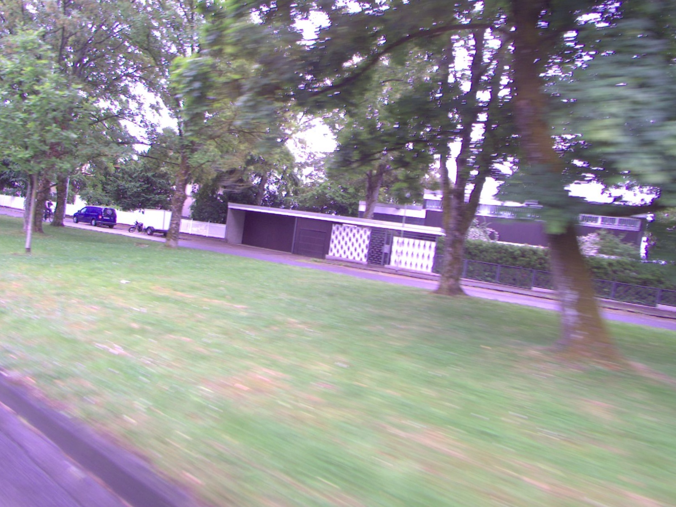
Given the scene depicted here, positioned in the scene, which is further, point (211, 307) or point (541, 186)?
point (211, 307)

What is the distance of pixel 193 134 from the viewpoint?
23.1 feet

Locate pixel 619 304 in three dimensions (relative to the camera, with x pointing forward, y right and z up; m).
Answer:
(21.54, 15.05, -2.64)

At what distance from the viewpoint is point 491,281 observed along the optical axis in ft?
84.5

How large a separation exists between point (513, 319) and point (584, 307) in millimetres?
4666

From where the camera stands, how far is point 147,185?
4595 centimetres

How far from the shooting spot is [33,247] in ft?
48.6

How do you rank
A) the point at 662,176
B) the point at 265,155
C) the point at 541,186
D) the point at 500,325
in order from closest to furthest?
1. the point at 662,176
2. the point at 541,186
3. the point at 265,155
4. the point at 500,325

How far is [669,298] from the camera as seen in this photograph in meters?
21.2

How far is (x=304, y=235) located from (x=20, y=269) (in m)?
24.1

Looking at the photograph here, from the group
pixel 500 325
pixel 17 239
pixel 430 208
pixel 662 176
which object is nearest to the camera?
pixel 662 176

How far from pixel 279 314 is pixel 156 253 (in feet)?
39.3

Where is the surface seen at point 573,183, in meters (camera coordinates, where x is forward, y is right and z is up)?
(5.50, 3.18, 0.91)

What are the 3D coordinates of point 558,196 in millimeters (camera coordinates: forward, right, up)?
(5519, 2980, 744)

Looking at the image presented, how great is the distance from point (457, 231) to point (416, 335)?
7.20m

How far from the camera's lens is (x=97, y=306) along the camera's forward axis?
693 cm

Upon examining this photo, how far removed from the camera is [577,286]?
6.08 meters

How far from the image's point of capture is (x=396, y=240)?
1150 inches

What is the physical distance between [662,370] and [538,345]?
1.70m

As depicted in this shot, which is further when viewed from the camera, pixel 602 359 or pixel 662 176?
pixel 602 359

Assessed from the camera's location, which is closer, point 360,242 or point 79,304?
point 79,304

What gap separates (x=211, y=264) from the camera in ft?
51.8

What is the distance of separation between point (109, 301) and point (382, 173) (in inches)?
279
